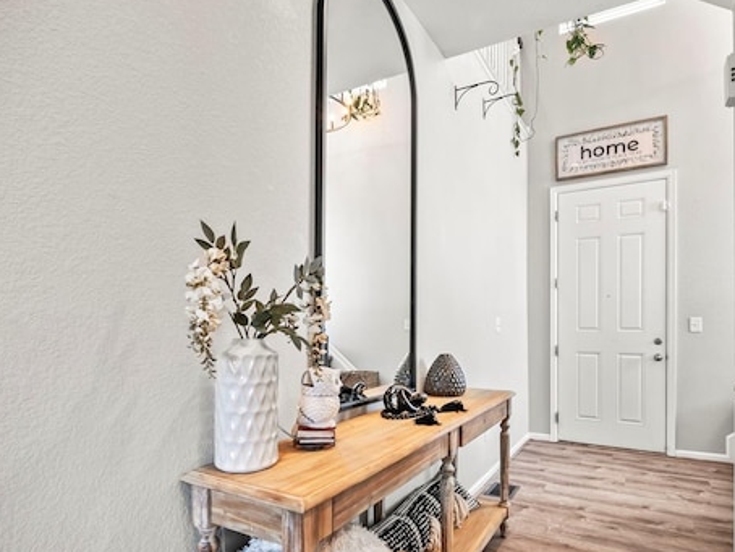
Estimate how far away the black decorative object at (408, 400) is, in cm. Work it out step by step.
Edge pixels: (381, 411), (436, 411)
Actual size: about 21.0 cm
Apparent size = 436 - 381 = 55 px
Focal length: about 450 px
Distance from the camera = focal length * actual size / apparent size = 450 * 21.0 / 55 = 171.8 cm
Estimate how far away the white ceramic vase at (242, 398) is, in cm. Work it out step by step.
Edge pixels: (246, 338), (246, 473)
Actual size: about 31.4 cm
Apparent size = 473 - 338 = 135 px
Distance from the camera = focal length * actual size / apparent size = 450 * 31.4 / 135 = 104.7 cm
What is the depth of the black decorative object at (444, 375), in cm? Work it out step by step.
Edge pixels: (444, 352), (444, 397)
Actual size: about 21.1 cm
Apparent size = 397 - 352 = 45 px
Distance from the camera = focal length * actual size / apparent size = 450 * 21.1 / 45 = 211.0 cm
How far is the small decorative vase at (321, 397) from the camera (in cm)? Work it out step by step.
Edge pixels: (319, 367), (319, 429)
Actual size: about 17.3 cm
Apparent size = 429 - 367 = 62 px
Distance from the camera = focal length * actual size / apparent size = 450 * 17.3 / 62 = 125.6 cm
